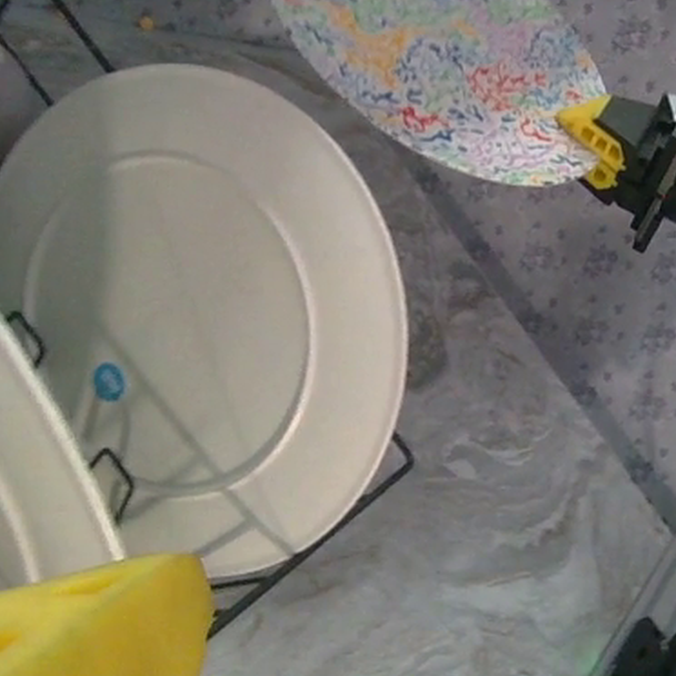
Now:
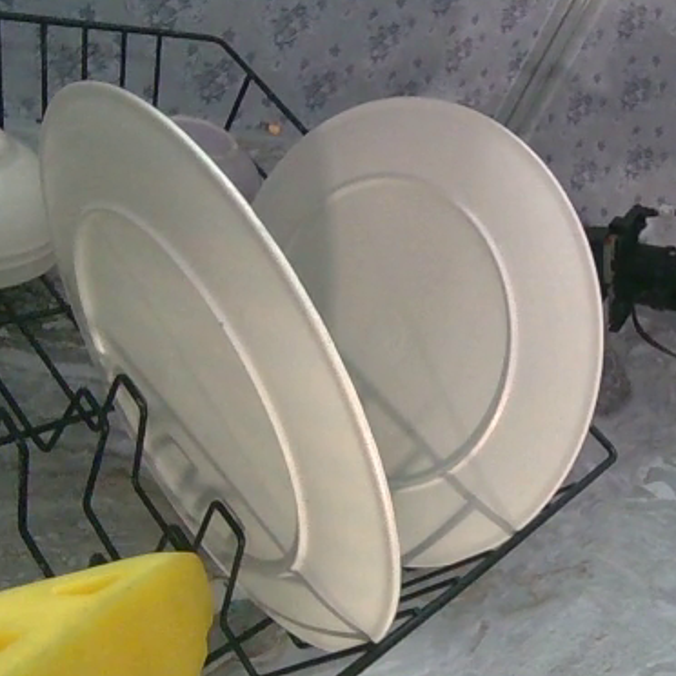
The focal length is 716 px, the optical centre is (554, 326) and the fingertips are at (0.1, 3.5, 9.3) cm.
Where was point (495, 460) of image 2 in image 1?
[279, 480]
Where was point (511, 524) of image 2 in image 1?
[291, 545]
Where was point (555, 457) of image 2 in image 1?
[341, 487]
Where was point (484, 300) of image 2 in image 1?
[281, 312]
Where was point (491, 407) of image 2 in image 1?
[281, 427]
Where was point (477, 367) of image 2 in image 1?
[268, 382]
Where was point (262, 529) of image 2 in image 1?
out of view
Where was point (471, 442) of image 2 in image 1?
[256, 459]
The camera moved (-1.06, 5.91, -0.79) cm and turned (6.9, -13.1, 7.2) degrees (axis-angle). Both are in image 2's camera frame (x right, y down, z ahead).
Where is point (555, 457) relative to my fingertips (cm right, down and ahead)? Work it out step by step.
Same point in image 1: (341, 487)
Lens distortion: small
Corrected for the turn = (341, 487) rotated by (-6.9, 13.1, -7.2) degrees = (533, 588)
Disparity in y = 588 − 457 = 131 px
Pixels from centre = 588 − 326 = 262 px
Depth = (focal length × move down − pixels from centre × move ahead) ÷ disparity = (716 × 5.91 − 262 × (-0.79)) ÷ 131 = (4231.56 − (-206.98)) ÷ 131 = 4438.54 ÷ 131 = 33.9 cm
Right of the camera = (x − centre x) × depth ÷ focal length = (555 − 554) × 33.9 ÷ 716 = 0.0 cm
Down from the camera = (y − centre y) × depth ÷ focal length = (457 − 326) × 33.9 ÷ 716 = 6.2 cm
Offset = (right, down, depth) − fingertips = (0.0, 6.2, 33.9) − (0.1, 3.5, 9.3) = (-0.1, 2.7, 24.6) cm
Is that point where the fingertips would close? no
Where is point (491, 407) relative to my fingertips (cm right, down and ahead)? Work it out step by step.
Same point in image 1: (281, 427)
Lens distortion: small
Corrected for the turn = (281, 427) rotated by (-6.9, 13.1, -7.2) degrees = (471, 531)
Disparity in y = 531 − 407 = 124 px
Pixels from centre = 531 − 326 = 205 px
Depth = (focal length × move down − pixels from centre × move ahead) ÷ disparity = (716 × 5.91 − 205 × (-0.79)) ÷ 124 = (4231.56 − (-161.95)) ÷ 124 = 4393.51 ÷ 124 = 35.4 cm
Right of the camera = (x − centre x) × depth ÷ focal length = (491 − 554) × 35.4 ÷ 716 = -3.1 cm
Down from the camera = (y − centre y) × depth ÷ focal length = (407 − 326) × 35.4 ÷ 716 = 4.0 cm
Offset = (right, down, depth) − fingertips = (-3.1, 4.0, 35.4) − (0.1, 3.5, 9.3) = (-3.2, 0.5, 26.1) cm
Is that point where the fingertips would close? no
